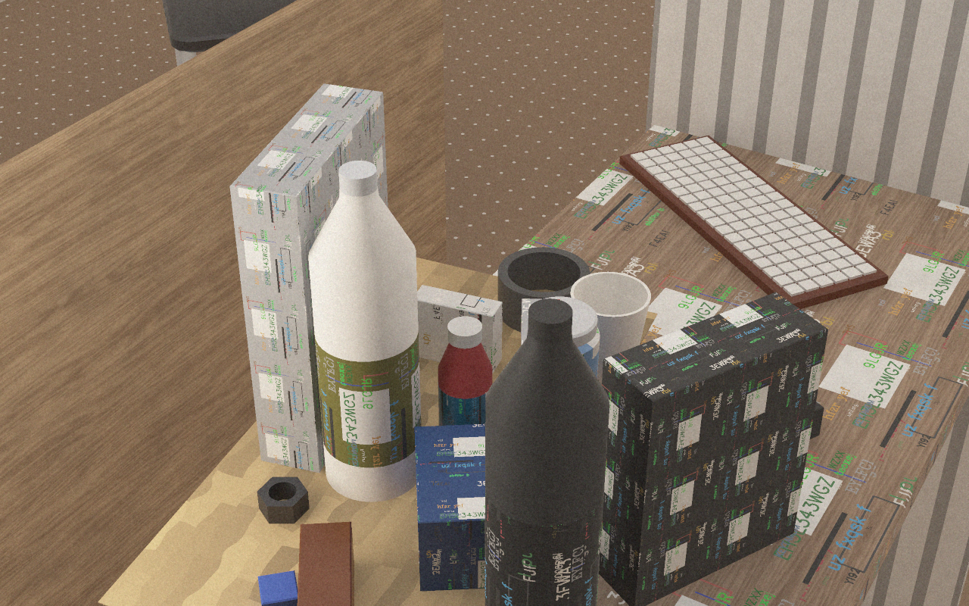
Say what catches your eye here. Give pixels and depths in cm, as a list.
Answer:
- bottle (366,342): 116.4 cm
- keyboard (752,223): 162.5 cm

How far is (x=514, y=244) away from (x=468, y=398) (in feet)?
5.565

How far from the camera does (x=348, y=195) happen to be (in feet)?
3.679

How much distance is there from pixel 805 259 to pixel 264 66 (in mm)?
657

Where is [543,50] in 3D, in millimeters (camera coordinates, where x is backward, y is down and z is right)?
(-3704, -656, 154)

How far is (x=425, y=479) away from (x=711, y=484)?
23.3 cm

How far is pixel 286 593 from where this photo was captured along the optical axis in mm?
1139

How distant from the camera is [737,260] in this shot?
1.571 meters

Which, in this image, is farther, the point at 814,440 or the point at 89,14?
the point at 89,14

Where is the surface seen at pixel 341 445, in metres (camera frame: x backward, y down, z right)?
(-1.234, 0.123, -0.124)

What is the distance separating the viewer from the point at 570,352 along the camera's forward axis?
0.972 m

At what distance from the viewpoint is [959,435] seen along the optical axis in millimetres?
1851

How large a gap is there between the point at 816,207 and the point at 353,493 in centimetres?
72.2

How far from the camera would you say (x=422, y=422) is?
1355 mm

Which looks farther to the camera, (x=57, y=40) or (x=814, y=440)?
(x=57, y=40)

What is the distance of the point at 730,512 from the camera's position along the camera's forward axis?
1.162 meters

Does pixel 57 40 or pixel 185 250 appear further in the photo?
pixel 57 40

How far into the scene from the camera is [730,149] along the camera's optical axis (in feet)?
5.923
